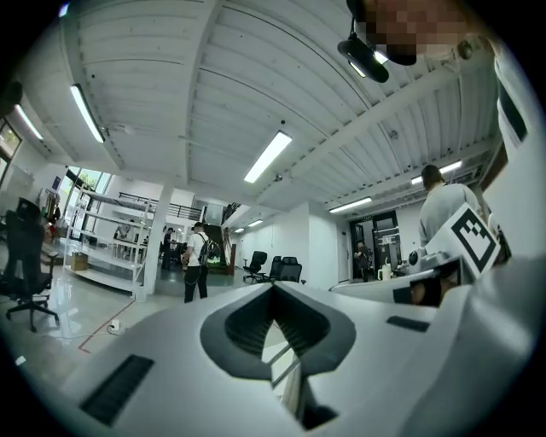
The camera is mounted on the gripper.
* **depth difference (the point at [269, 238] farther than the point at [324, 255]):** 1.36 metres
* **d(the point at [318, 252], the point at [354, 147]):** 2.95 metres
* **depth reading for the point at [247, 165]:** 2.53 metres
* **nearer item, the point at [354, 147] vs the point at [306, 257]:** the point at [354, 147]
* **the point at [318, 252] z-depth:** 3.75 metres
